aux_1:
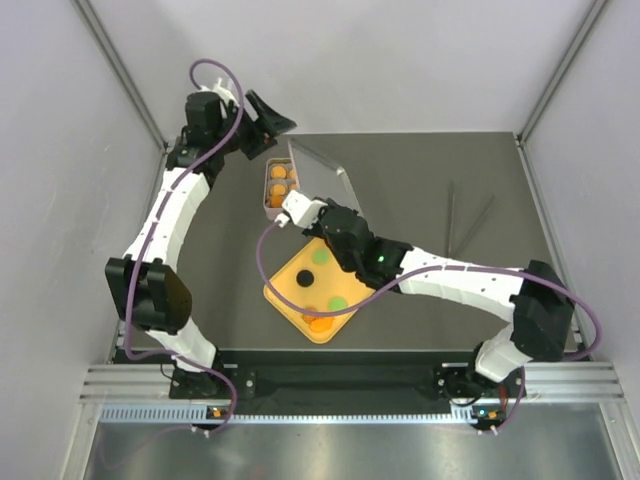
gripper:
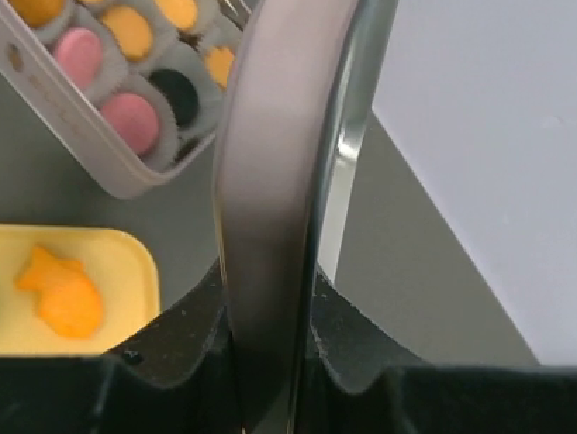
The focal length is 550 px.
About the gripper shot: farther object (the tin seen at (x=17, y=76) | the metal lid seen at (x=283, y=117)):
the tin
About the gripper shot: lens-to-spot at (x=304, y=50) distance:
7 cm
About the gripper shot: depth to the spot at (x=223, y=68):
47 cm
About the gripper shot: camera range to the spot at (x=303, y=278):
8 cm
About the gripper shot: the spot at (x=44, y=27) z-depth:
36 cm
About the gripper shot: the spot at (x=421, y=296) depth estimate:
62 cm
